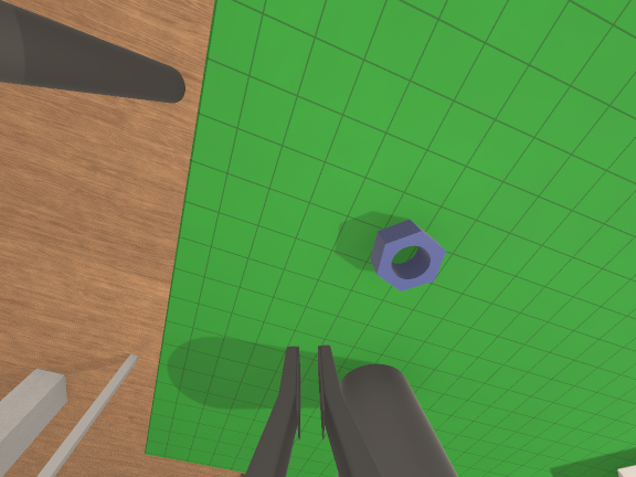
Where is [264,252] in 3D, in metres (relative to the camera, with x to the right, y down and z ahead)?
(-0.038, 0.010, 0.179)

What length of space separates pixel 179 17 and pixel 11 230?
0.925m

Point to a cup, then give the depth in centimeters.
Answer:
(401, 441), 16.7 centimeters

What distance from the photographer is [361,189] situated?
0.533 ft

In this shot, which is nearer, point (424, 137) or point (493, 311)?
point (424, 137)

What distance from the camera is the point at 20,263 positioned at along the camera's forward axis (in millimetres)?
898

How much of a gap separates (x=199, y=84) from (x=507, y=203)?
79.3cm

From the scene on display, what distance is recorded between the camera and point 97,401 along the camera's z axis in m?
0.910

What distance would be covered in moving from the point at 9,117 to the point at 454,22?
1.145 metres

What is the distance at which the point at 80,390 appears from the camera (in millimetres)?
1204

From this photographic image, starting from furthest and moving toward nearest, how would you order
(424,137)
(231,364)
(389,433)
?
(231,364) → (389,433) → (424,137)

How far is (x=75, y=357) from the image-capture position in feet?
3.632

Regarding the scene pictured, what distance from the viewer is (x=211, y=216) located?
0.167m

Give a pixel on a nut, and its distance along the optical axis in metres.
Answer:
[413, 267], 0.176 metres

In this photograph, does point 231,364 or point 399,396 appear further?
point 231,364

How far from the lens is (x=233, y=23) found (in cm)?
12.5

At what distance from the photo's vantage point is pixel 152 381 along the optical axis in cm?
118.7

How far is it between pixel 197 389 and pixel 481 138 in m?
0.309

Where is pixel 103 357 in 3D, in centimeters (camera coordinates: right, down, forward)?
(-99.0, 54.9, 111.1)
